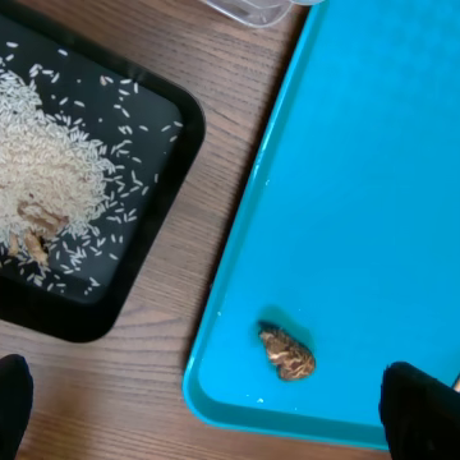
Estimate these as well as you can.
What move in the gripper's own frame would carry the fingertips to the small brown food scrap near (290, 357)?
Right by 6.6 centimetres, down by 16.4 centimetres, forward by 18.2 centimetres.
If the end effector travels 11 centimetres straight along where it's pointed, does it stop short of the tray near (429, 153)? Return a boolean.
True
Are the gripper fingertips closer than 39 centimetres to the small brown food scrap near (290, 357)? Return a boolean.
True
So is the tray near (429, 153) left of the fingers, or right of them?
Right.
